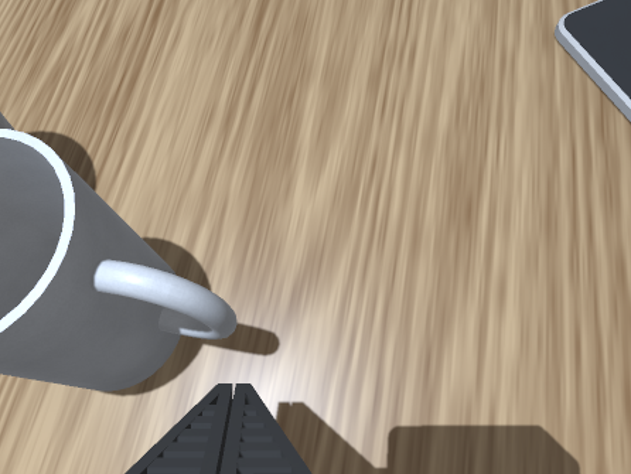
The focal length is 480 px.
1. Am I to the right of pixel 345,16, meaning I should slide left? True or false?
false
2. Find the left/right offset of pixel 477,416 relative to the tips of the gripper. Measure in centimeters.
It's 9.4cm to the right.
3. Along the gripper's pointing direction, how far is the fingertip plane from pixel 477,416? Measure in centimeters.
Looks like 4.6cm.
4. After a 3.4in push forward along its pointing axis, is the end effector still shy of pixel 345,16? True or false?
true
